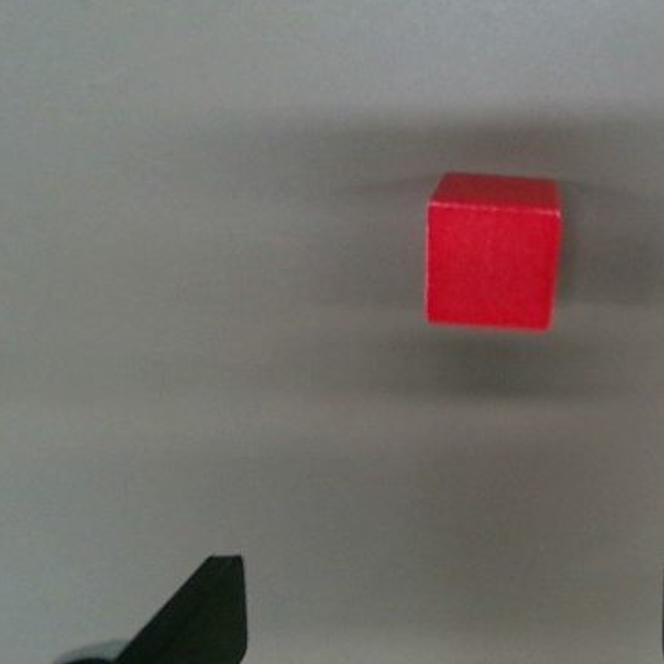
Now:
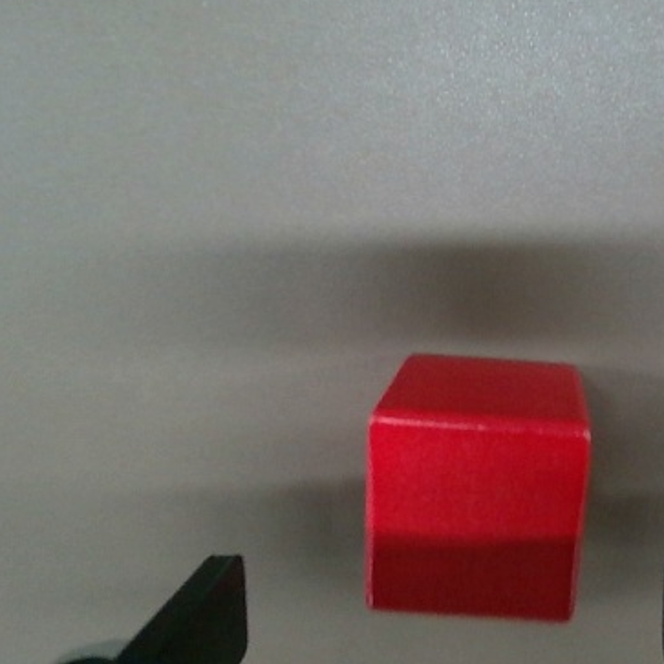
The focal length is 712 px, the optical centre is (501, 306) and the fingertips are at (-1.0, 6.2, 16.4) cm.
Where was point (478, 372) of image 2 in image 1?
[491, 182]
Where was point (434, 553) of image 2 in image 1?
[466, 285]
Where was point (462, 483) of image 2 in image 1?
[483, 242]
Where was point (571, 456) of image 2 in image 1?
[549, 227]
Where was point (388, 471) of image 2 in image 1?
[438, 234]
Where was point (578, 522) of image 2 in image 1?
[554, 266]
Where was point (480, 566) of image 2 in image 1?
[493, 292]
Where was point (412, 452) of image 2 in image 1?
[453, 224]
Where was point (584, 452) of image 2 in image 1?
[557, 225]
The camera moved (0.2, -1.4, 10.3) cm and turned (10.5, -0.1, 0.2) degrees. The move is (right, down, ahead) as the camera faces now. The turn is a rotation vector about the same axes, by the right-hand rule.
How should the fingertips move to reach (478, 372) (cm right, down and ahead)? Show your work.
Same point in image 1: (491, 182)
Lens distortion: small
Without the rotation = (491, 182) rotated by (-10.5, 0.1, -0.2) degrees = (492, 314)
Shift in y = 314 − 372 = -58 px
Pixels from centre = 314 − 306 = 8 px
Depth = (focal length × move down − pixels from centre × move ahead) / shift = (712 × (-1.4) − 8 × 10.3) / (-58) = (-996.8 − 82.4) / (-58) = -1079.2 / (-58) = 18.6 cm
Right of the camera = (x − centre x) × depth / focal length = (478 − 501) × 18.6 / 712 = -0.6 cm
Down from the camera = (y − centre y) × depth / focal length = (372 − 306) × 18.6 / 712 = 1.7 cm
Offset = (right, down, depth) − fingertips = (-0.6, 1.7, 18.6) − (-1.0, 6.2, 16.4) = (0.4, -4.5, 2.2) cm
Would the fingertips close on that exact spot? no
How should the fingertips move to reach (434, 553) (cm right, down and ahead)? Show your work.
Same point in image 1: (466, 285)
Lens distortion: small
Without the rotation = (466, 285) rotated by (-10.5, 0.1, -0.2) degrees = (467, 416)
Shift in y = 416 − 553 = -137 px
Pixels from centre = 416 − 306 = 110 px
Depth = (focal length × move down − pixels from centre × move ahead) / shift = (712 × (-1.4) − 110 × 10.3) / (-137) = (-996.8 − 1133) / (-137) = -2129.8 / (-137) = 15.5 cm
Right of the camera = (x − centre x) × depth / focal length = (434 − 501) × 15.5 / 712 = -1.5 cm
Down from the camera = (y − centre y) × depth / focal length = (553 − 306) × 15.5 / 712 = 5.4 cm
Offset = (right, down, depth) − fingertips = (-1.5, 5.4, 15.5) − (-1.0, 6.2, 16.4) = (-0.5, -0.8, -0.9) cm
Would the fingertips close on that exact spot? yes
